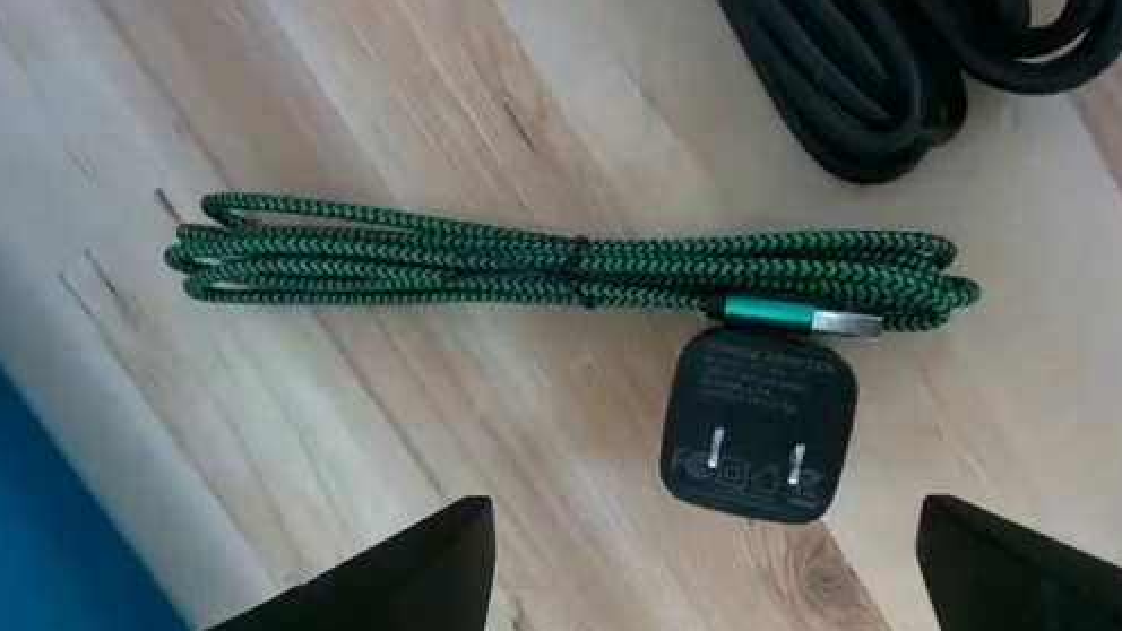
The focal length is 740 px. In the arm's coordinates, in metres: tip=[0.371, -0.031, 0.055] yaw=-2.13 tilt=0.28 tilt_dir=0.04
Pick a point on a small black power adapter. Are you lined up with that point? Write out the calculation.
Small black power adapter: at (765, 387)
Spot straight below the gripper: (724, 494)
Offset right in the image ≈ 0.007 m
Offset up in the image ≈ 0.020 m
Image right, in the arm's axes = (cos(yaw), sin(yaw)) = (cos(-2.13), sin(-2.13)) = (-0.531, -0.848)
Image up, in the arm's axes = (-sin(yaw), cos(yaw)) = (0.848, -0.531)
Move = offset right * image right + offset up * image up = 0.007 * (-0.531, -0.848) + 0.020 * (0.848, -0.531) = (0.013, -0.017) m
Goal = tip + move = (0.371, -0.031) + (0.013, -0.017) = (0.384, -0.048) m
Length of the move = sqrt(0.013^2 + (-0.017)^2) = 0.021 m
Lined up (within 0.02 m)? 0.021 >= 0.02, so no
